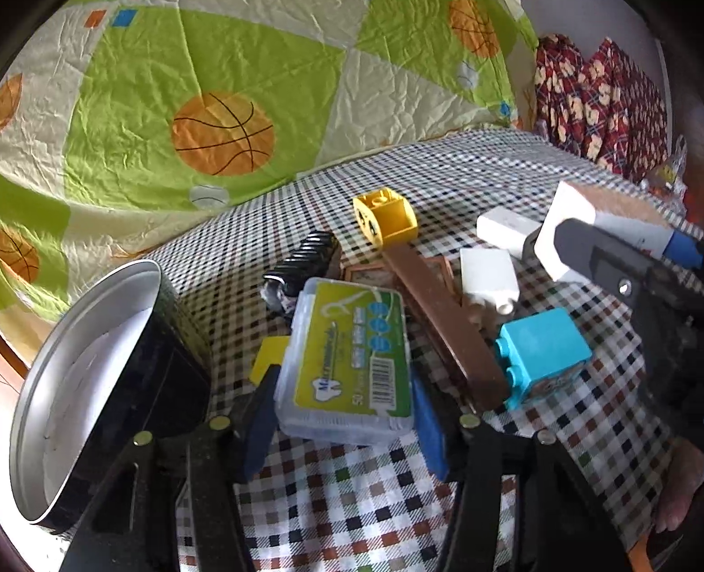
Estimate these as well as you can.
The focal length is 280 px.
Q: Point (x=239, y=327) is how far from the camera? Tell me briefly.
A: Looks like 19.7 cm.
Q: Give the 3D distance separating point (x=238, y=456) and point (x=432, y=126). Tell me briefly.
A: About 57.0 cm apart.
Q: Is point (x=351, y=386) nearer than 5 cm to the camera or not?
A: no
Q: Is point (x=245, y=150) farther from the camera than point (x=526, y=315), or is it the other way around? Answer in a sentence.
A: Point (x=245, y=150), it's more distant.
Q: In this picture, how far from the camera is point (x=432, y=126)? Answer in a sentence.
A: That's 45.6 cm.
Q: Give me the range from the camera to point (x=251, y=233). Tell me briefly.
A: About 32.9 cm from the camera.
